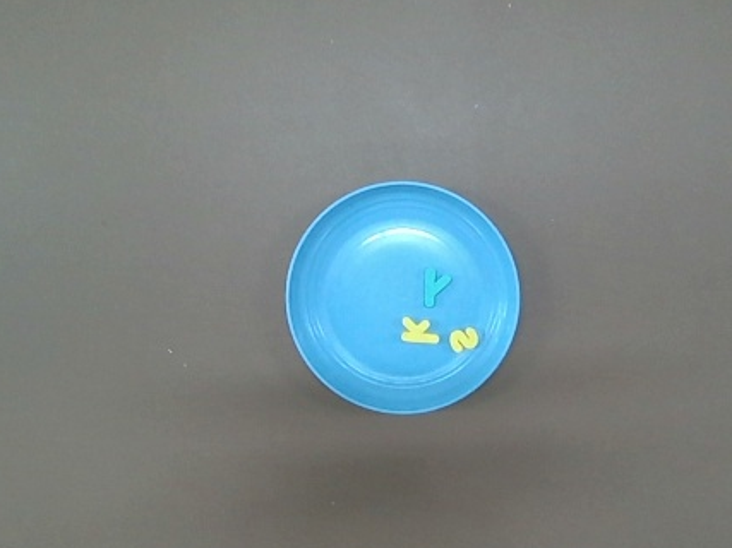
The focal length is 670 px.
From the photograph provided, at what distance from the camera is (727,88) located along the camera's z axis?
55.2 centimetres

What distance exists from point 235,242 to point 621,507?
0.425m

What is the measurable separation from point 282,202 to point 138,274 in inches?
5.64

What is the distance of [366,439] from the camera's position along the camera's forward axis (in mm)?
596

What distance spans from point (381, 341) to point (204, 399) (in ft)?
0.558

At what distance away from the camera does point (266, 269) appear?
1.941 feet

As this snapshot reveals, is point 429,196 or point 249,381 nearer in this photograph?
point 429,196

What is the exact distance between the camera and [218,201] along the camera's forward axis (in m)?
0.590

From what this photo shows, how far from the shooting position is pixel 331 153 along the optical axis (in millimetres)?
580

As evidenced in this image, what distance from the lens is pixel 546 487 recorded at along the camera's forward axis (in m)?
0.587

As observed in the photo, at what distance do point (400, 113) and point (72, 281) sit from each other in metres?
0.323

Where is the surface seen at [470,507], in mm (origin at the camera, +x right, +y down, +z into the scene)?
(96, 216, 593)

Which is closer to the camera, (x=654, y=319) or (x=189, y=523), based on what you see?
(x=654, y=319)

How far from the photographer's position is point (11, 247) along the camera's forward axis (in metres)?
0.607

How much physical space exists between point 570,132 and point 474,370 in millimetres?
219

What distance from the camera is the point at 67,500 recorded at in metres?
0.621

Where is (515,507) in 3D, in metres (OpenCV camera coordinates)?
(0.138, 0.216, 0.590)

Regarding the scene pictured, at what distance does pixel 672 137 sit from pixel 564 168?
95mm

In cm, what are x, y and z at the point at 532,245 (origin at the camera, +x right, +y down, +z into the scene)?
(14.5, -2.4, 57.3)

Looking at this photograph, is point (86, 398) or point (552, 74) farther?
point (86, 398)

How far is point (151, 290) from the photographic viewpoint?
60.0 cm
